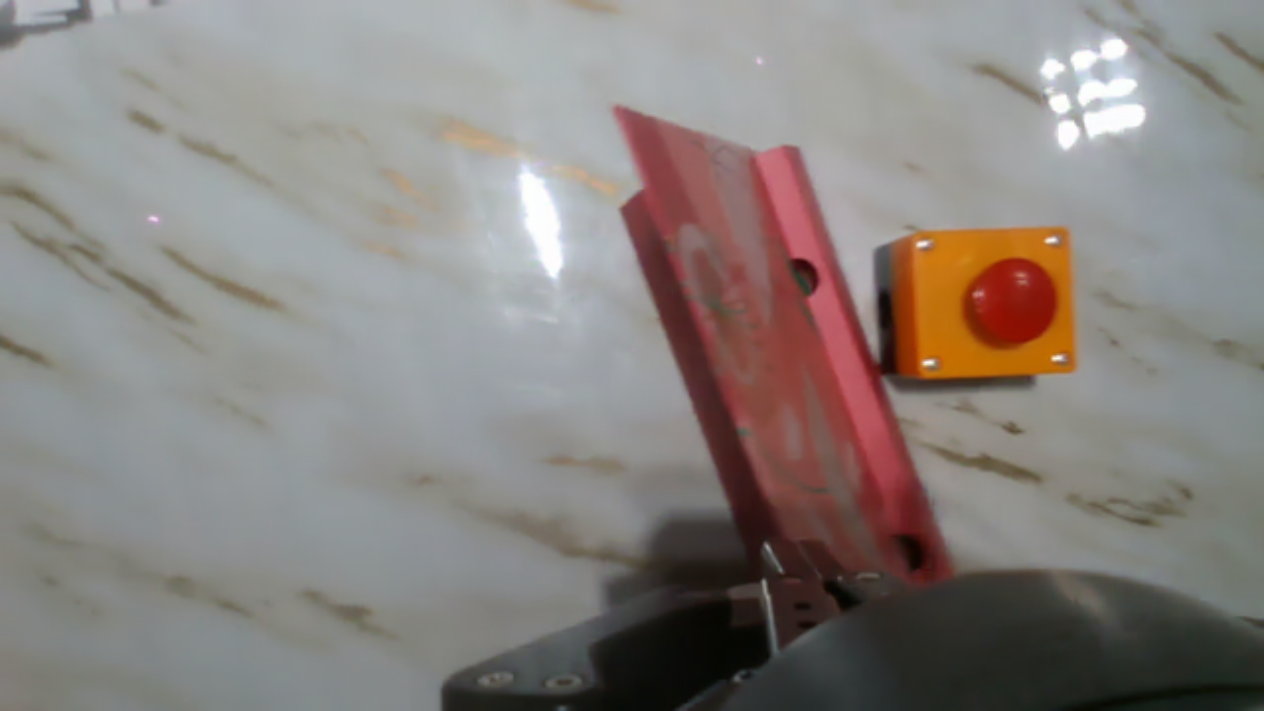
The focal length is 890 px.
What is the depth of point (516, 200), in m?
0.485
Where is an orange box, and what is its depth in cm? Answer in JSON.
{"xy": [980, 279], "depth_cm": 42.3}
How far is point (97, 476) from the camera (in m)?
0.471
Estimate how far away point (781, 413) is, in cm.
34.0
